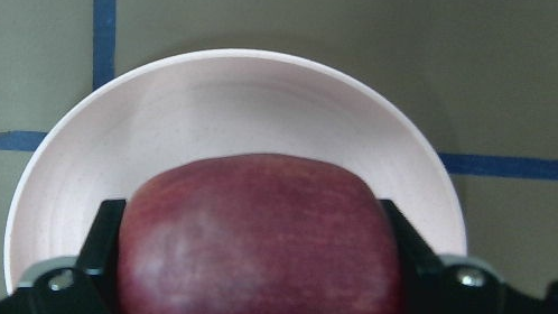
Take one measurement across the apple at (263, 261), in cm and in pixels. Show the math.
Physical size ≈ 6.4 cm
Endpoints: (119, 261), (398, 261)
Apparent size = 398 - 119 = 279 px
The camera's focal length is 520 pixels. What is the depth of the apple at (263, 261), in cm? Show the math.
Distance = focal length · physical size / apparent size = 520 · 6.4 / 279 = 11.9 cm
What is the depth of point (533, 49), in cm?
22.8
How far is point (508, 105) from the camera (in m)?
0.234
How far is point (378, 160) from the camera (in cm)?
22.6
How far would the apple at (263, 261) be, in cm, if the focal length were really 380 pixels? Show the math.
Distance = focal length · physical size / apparent size = 380 · 6.4 / 279 = 8.7 cm
